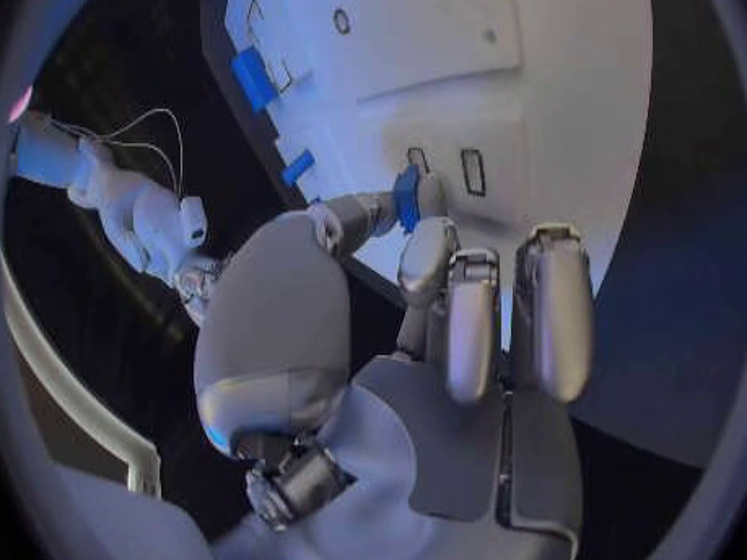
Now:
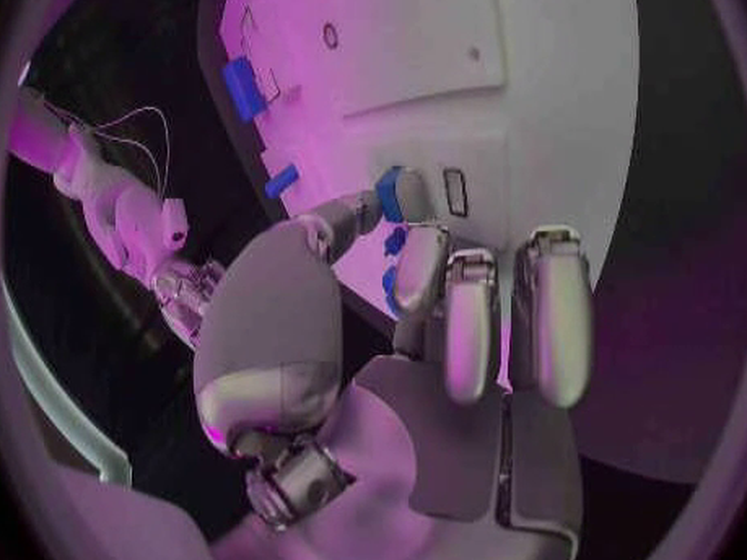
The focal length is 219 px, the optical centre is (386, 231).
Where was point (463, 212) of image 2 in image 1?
[481, 191]
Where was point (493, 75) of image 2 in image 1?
[510, 58]
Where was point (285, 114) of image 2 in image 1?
[298, 101]
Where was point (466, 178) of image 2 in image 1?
[483, 158]
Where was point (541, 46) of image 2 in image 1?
[556, 27]
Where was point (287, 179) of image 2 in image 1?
[302, 165]
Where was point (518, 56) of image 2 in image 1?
[533, 37]
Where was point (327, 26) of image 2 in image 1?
[338, 12]
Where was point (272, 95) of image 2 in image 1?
[284, 83]
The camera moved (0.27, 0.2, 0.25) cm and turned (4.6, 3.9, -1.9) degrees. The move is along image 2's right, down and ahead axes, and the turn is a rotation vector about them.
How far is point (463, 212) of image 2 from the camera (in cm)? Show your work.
Match in image 1: (481, 191)
Lens distortion: small
Without the rotation = (481, 191) rotated by (-4.6, -3.9, 1.9) degrees = (464, 213)
Shift in x = 464 - 463 = 1 px, too small to triangulate
Estimated depth: about 11.4 cm
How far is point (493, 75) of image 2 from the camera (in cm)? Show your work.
Match in image 1: (510, 58)
Lens distortion: too large to triangulate
Estimated depth: about 6.9 cm
